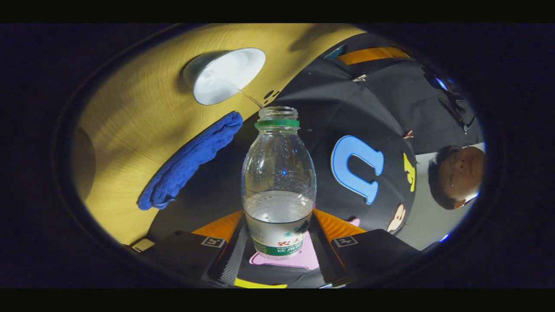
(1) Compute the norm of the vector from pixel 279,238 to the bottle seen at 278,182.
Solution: about 0.062 metres
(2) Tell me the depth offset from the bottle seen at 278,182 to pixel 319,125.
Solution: about 0.422 metres
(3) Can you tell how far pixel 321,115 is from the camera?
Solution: about 0.515 metres
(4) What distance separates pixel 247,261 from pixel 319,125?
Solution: about 0.666 metres
